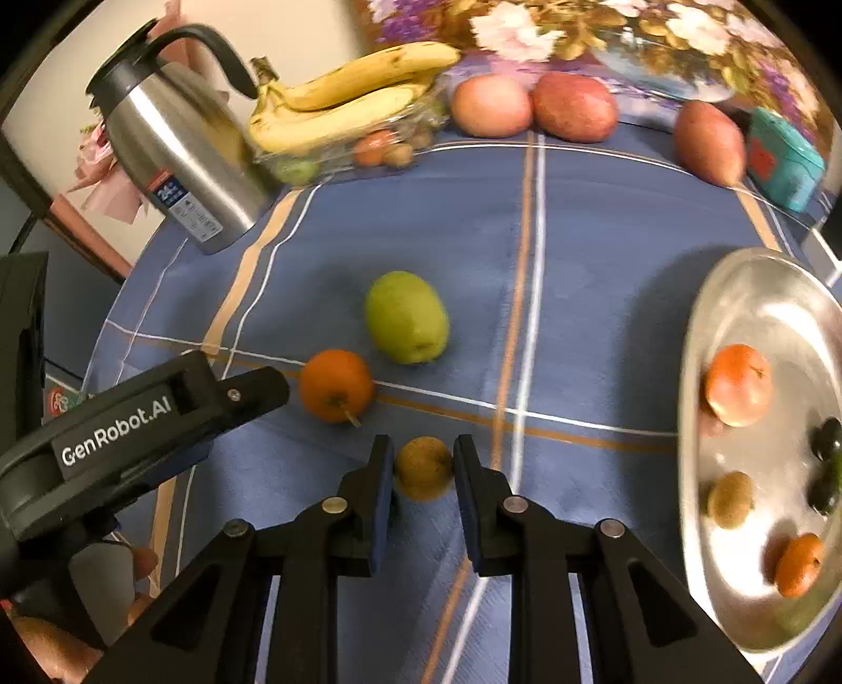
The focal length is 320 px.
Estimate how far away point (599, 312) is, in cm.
14.8
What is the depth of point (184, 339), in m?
0.239
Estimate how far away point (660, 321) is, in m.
0.136
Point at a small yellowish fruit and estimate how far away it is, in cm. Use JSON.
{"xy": [423, 468], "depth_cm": 11.7}
